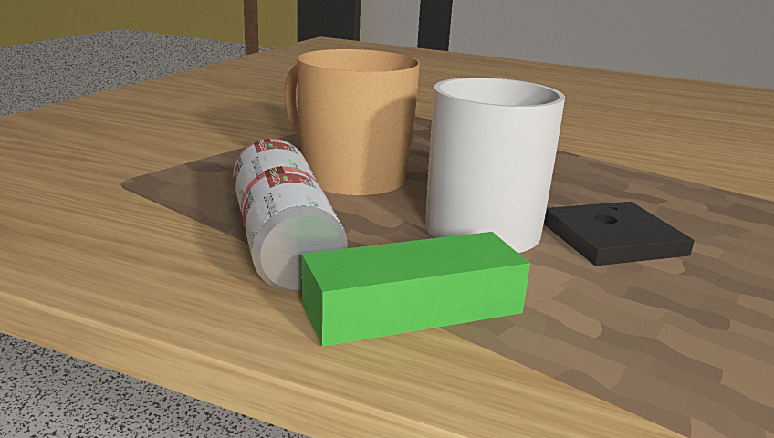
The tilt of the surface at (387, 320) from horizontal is 90 degrees.
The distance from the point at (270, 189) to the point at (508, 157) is 5.7 inches.
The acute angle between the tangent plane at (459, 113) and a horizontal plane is 90 degrees.
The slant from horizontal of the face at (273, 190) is 23 degrees.
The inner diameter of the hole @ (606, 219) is 0.6 inches.
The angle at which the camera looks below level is 23 degrees.
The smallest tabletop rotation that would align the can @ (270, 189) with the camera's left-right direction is 73 degrees.
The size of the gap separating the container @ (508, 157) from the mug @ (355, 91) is 1.8 inches.
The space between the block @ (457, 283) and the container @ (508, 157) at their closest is 1.2 inches.
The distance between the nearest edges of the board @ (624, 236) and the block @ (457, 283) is 3.0 inches.
